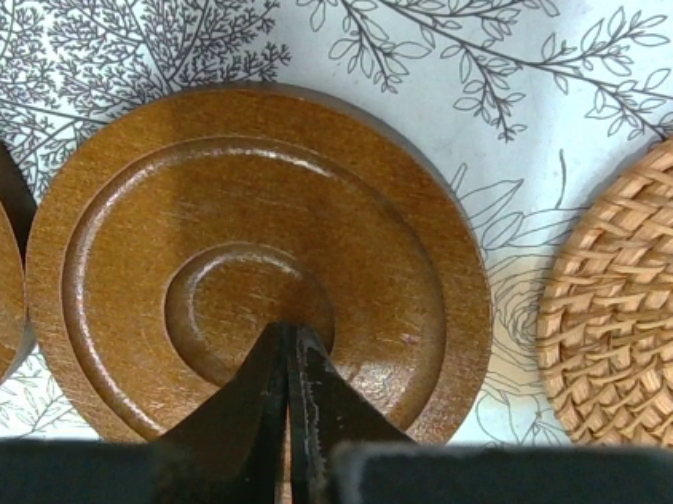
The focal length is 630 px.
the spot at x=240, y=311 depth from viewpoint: 6 in
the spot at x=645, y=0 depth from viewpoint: 5 in
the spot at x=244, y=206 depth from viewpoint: 5 in
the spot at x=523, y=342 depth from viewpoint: 6 in
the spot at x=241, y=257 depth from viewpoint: 6 in
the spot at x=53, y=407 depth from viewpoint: 7 in
